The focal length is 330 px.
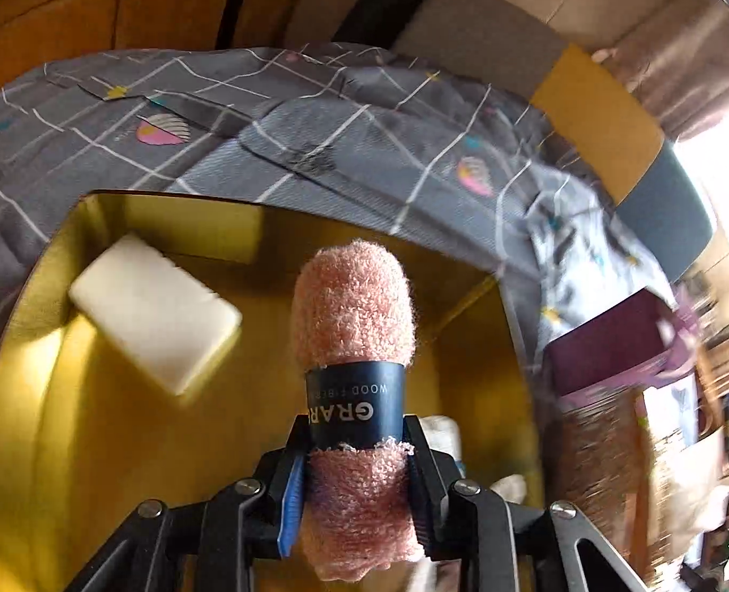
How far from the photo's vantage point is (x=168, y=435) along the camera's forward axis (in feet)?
0.45

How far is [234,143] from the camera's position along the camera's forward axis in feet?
0.89

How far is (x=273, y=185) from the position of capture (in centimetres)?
26.4

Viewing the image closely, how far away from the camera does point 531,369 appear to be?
0.24m

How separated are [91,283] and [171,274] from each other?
0.172 ft

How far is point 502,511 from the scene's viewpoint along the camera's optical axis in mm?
60

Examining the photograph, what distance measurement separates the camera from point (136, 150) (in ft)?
0.77

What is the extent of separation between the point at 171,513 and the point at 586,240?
24.92 inches

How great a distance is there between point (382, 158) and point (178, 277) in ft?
0.83

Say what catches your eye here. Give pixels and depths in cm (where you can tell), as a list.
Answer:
- fluffy pink towel roll [352, 310]: 10.1 cm
- yellow box [15, 418]

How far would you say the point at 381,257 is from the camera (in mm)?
113

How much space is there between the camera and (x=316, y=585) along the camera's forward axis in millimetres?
120

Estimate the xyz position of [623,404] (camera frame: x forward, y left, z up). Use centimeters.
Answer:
(16.6, -18.0, -6.7)

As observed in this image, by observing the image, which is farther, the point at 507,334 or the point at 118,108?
the point at 118,108

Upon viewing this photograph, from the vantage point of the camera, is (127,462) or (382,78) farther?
(382,78)

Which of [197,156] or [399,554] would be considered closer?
[399,554]

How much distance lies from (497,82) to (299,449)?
3.070 feet

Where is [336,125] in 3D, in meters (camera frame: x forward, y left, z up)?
(0.324, 0.029, 0.187)
